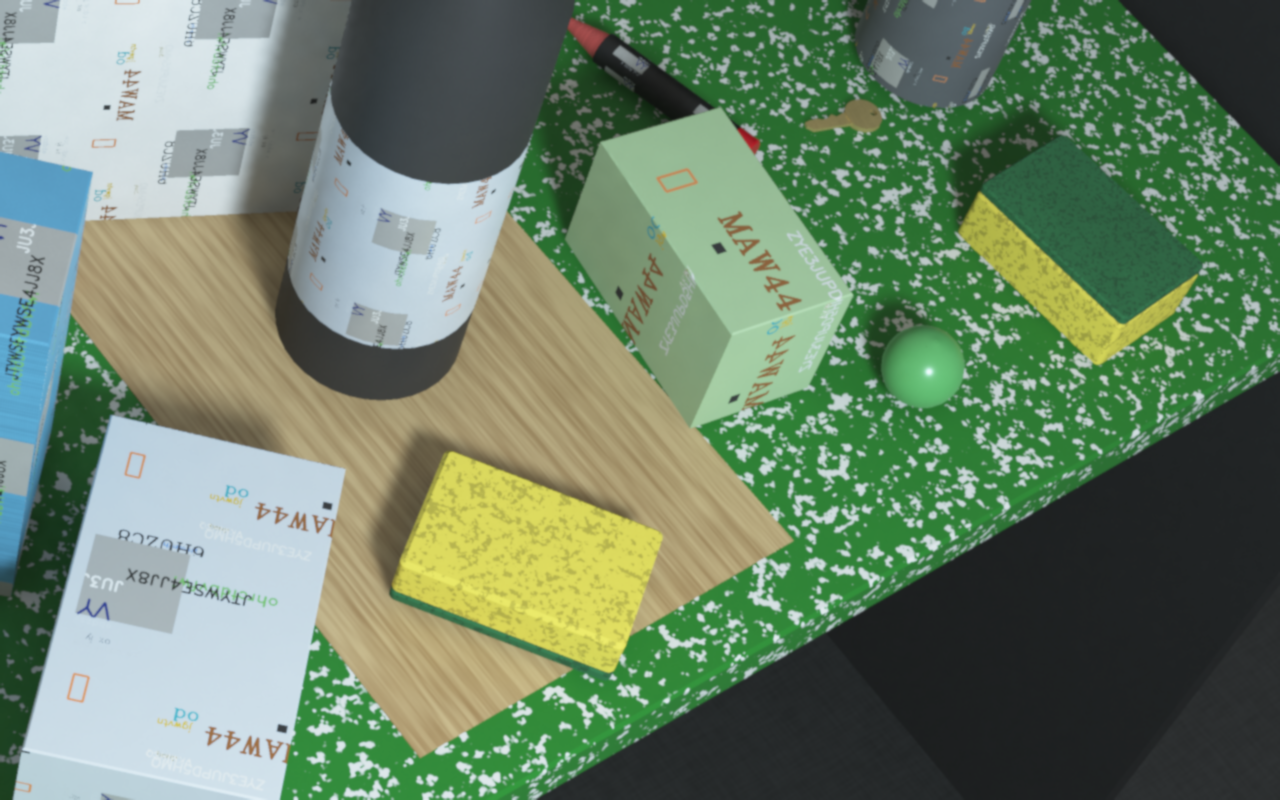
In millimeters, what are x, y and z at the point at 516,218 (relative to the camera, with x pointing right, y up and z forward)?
(-60, 88, 1451)

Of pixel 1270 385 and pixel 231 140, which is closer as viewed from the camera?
pixel 231 140

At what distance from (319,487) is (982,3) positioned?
1.507ft

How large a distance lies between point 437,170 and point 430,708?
9.07 inches

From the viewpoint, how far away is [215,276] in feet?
4.539

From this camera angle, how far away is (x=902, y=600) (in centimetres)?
225.6

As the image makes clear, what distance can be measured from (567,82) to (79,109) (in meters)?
0.289

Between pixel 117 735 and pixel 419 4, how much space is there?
1.015ft

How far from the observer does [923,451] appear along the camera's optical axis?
1428 millimetres

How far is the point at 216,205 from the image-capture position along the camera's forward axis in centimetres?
139.8

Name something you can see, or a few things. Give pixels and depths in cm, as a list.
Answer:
- ball (922, 366): 141.3 cm
- box (706, 266): 136.2 cm

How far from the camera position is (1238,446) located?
6.245 ft

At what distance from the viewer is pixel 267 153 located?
1.376 m

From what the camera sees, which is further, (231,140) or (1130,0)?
(1130,0)

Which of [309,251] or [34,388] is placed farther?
[309,251]

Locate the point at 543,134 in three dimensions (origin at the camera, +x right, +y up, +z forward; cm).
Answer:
(-4.8, 13.2, 148.8)

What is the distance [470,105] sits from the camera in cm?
120.6

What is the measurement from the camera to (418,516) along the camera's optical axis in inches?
51.12
